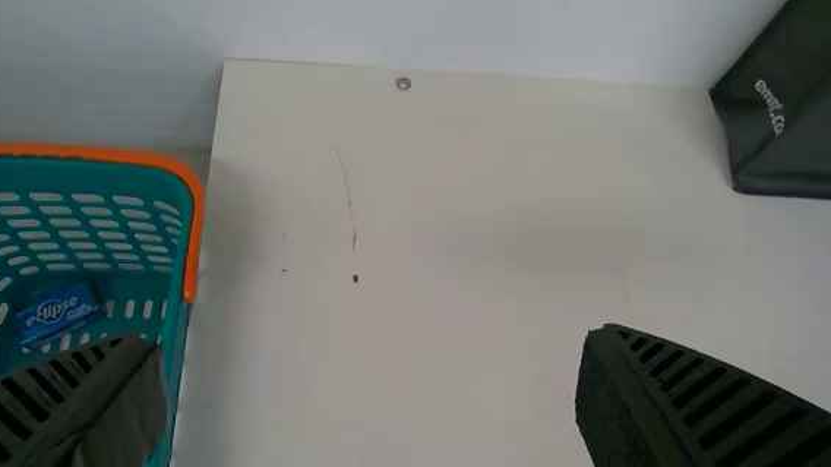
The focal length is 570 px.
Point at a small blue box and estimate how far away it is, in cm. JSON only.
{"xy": [59, 311], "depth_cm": 55.3}
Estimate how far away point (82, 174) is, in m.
0.450
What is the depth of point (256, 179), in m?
0.496
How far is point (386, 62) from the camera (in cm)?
56.0
